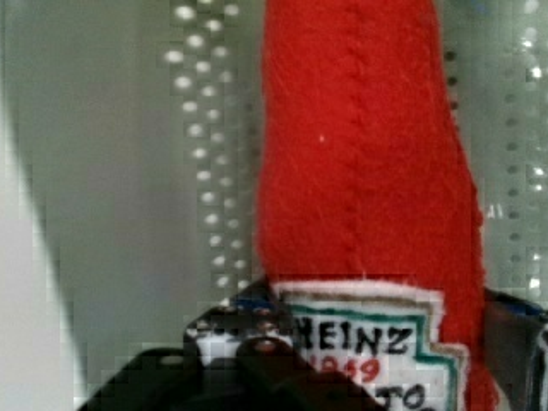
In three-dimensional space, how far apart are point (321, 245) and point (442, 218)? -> 3.2 centimeters.
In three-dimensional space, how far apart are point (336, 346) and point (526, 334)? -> 4.5 centimeters.
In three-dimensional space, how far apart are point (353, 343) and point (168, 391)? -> 5.2 centimeters.
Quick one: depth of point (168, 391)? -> 9.5 centimeters.
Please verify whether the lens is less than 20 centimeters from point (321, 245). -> Yes.
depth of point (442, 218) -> 13.5 centimeters.
